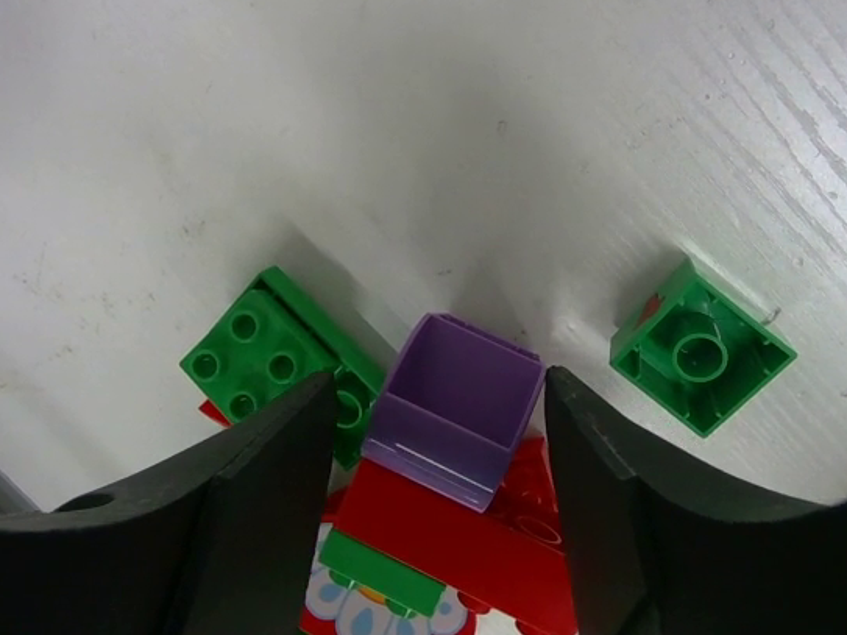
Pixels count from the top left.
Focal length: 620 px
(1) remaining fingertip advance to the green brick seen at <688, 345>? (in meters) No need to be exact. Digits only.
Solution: 0.01
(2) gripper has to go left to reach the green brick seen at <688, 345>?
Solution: No
